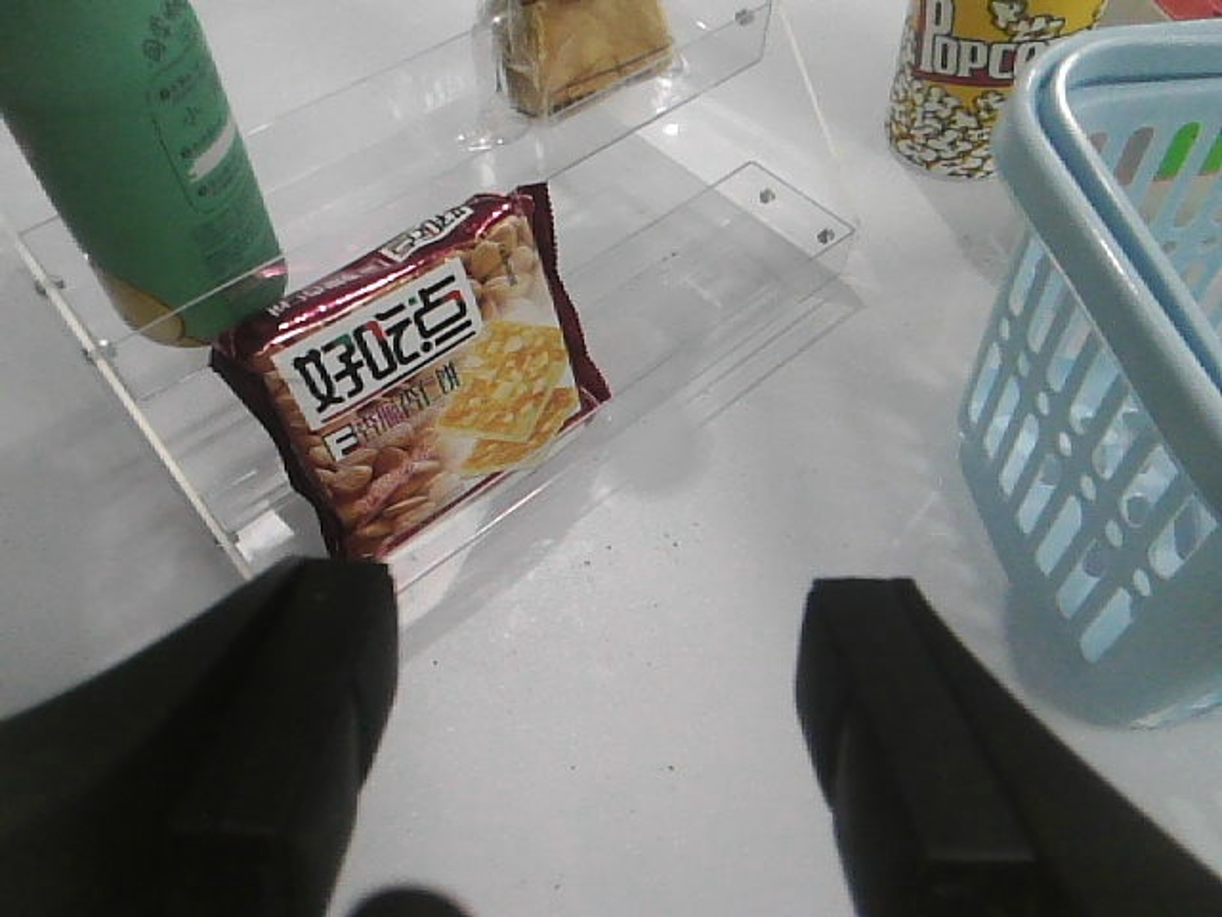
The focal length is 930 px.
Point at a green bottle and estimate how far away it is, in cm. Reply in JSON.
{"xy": [111, 94], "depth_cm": 27.6}
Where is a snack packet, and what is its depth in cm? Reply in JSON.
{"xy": [422, 373], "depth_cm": 36.9}
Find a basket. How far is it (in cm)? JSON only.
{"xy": [1093, 402], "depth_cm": 32.6}
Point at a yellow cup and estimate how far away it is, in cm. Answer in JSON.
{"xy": [965, 48], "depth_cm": 50.6}
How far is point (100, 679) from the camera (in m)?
0.08
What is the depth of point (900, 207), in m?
0.56
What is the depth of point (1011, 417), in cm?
39.4
